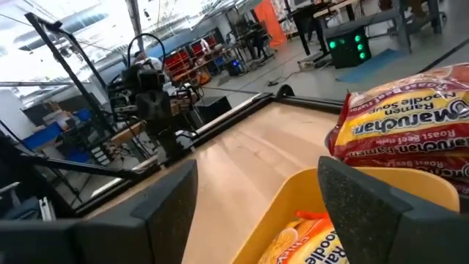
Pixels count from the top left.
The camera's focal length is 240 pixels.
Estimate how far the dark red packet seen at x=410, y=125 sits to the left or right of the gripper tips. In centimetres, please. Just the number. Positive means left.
-14.8

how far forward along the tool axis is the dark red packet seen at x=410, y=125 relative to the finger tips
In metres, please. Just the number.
0.107

